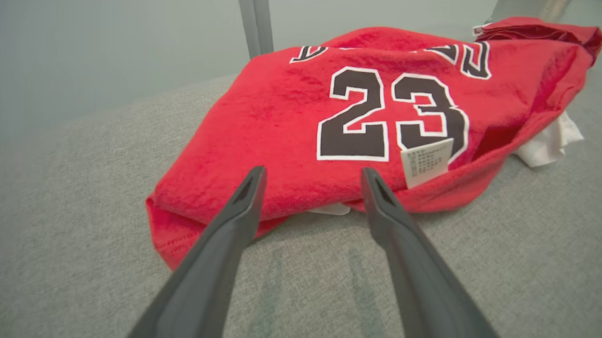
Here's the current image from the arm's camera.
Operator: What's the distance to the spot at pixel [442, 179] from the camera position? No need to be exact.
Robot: Its depth is about 14cm.
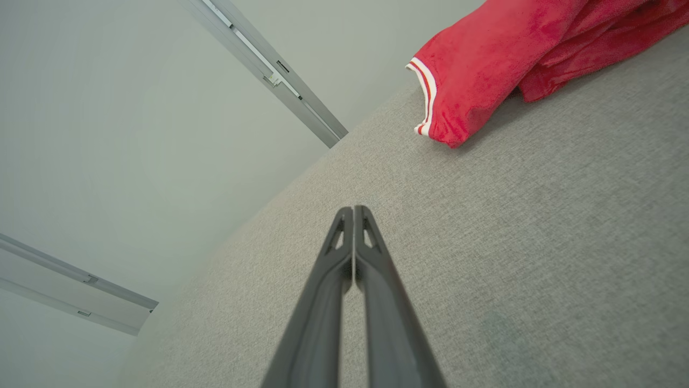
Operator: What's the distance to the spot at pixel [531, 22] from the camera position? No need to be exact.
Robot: Its depth is about 18cm.
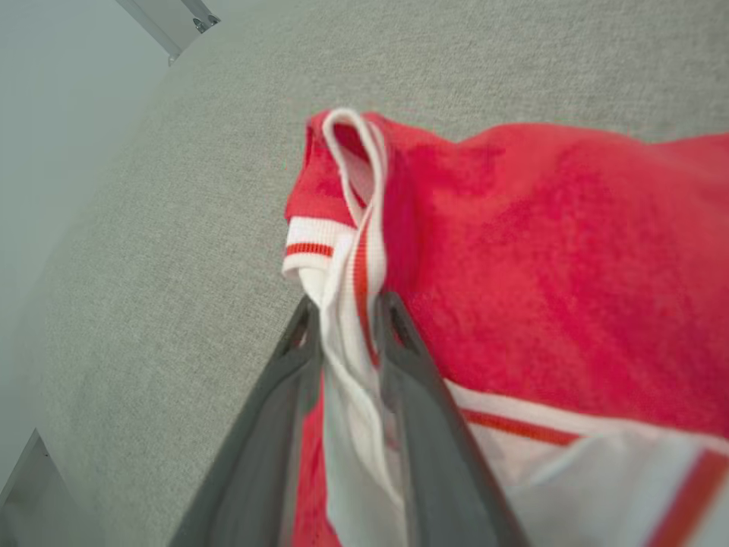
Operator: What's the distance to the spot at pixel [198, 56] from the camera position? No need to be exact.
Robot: Its depth is about 39cm.
